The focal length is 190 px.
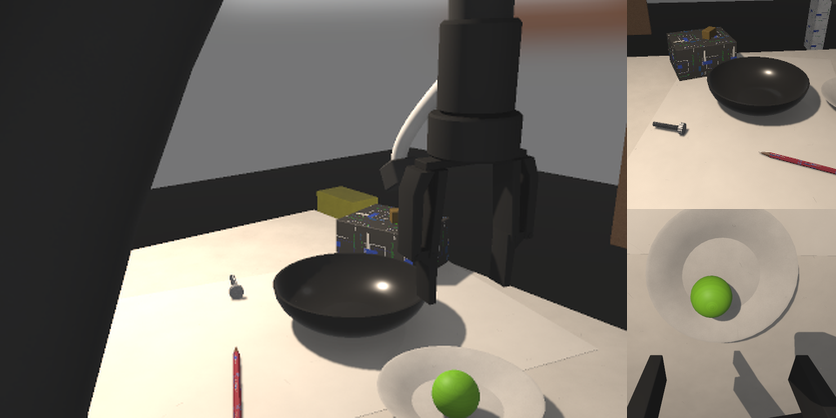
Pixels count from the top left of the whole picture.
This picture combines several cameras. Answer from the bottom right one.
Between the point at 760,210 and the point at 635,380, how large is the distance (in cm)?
26.5

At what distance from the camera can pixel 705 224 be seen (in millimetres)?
158

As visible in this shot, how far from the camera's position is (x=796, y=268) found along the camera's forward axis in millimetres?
181

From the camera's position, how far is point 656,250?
0.515 feet

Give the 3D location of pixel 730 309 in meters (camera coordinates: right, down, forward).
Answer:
(-0.001, -0.004, 0.216)

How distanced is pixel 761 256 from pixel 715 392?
0.709ft

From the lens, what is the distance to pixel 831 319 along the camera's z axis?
0.24 m

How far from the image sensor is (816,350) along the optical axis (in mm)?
270

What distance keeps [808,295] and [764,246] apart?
8.3 cm

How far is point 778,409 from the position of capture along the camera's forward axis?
336 mm

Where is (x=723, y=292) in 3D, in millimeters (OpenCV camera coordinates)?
(-7, -18, 166)

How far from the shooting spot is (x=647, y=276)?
0.17 meters

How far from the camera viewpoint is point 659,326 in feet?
0.73
